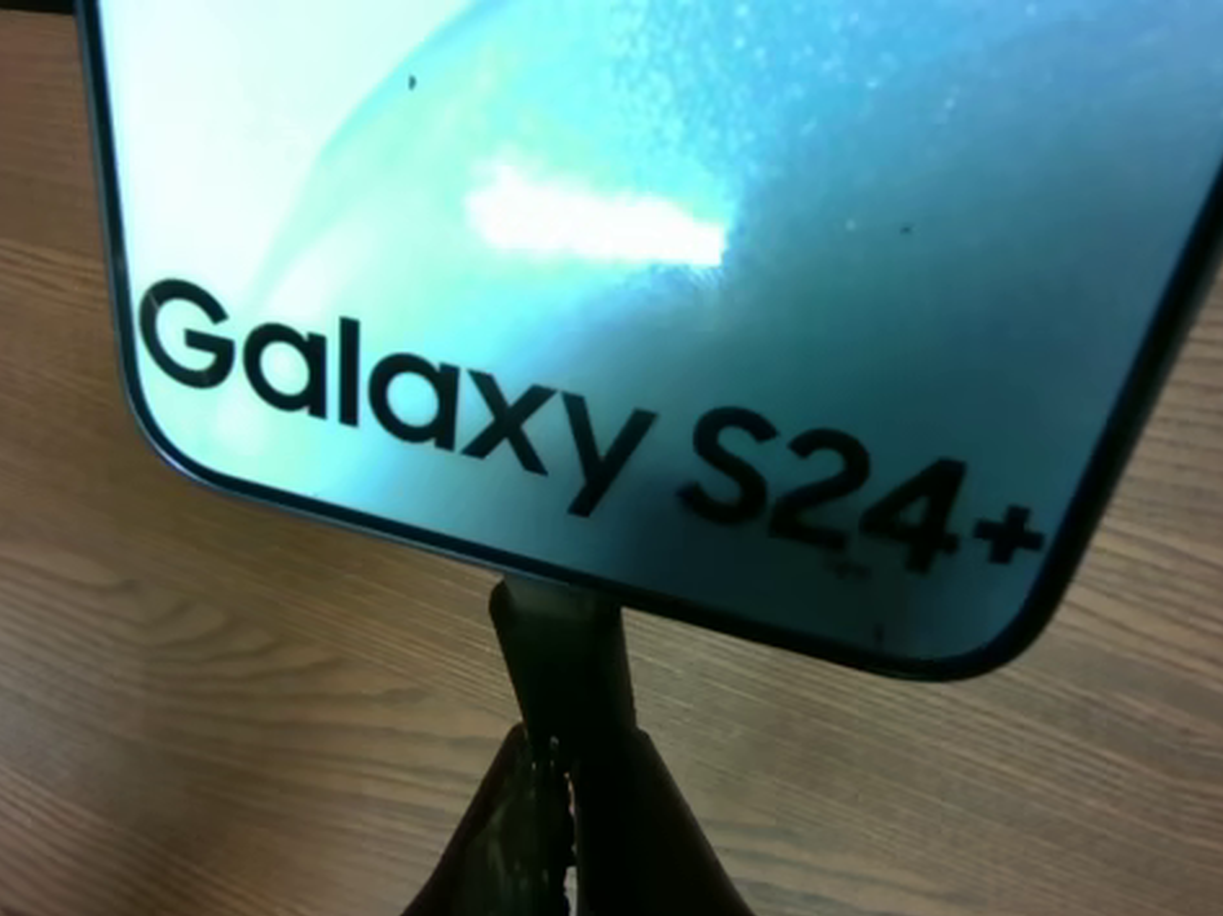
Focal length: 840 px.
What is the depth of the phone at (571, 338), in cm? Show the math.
Real span ≈ 7.0 cm
Endpoints: (120, 338), (1180, 338)
Apparent span = 1180 − 120 = 1060 px
Distance from the camera = focal length × real span / apparent span = 840 × 7.0 / 1060 = 5.5 cm
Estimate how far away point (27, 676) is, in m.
0.458
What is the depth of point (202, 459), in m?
0.065
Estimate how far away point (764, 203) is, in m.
0.049
